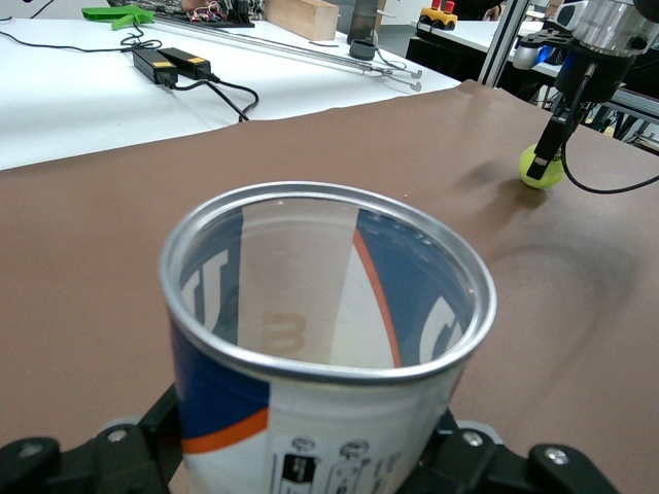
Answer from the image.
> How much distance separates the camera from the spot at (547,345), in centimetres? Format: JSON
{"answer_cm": 36.3}
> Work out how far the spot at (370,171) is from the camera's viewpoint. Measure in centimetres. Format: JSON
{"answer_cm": 56.7}
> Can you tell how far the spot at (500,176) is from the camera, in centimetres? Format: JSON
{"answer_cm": 62.1}
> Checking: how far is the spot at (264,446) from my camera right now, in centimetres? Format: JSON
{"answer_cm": 9.1}
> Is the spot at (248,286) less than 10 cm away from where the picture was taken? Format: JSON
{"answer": false}
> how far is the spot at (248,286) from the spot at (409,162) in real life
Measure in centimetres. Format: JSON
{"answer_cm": 50.8}
